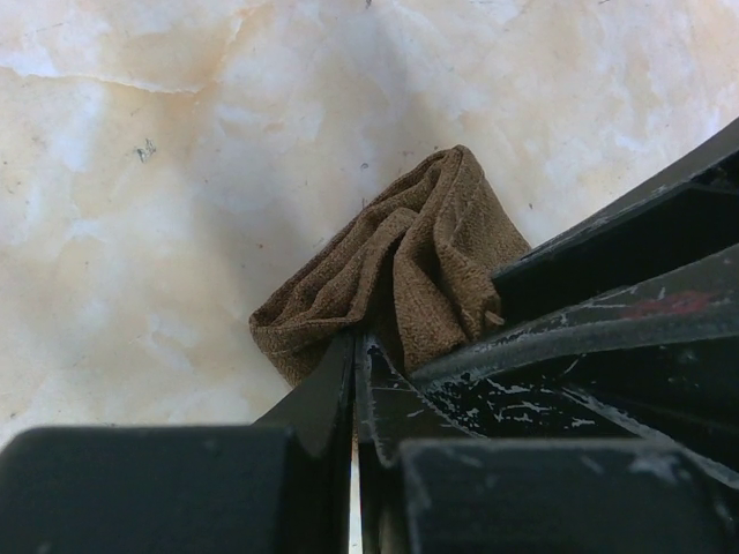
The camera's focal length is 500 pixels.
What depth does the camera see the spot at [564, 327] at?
approx. 81 millimetres
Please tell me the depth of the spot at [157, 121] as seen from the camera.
approx. 141 millimetres
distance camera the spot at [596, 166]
approx. 198 millimetres
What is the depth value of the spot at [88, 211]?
approx. 135 millimetres
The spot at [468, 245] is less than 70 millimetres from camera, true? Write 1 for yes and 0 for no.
0
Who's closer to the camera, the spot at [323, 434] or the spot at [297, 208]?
the spot at [323, 434]
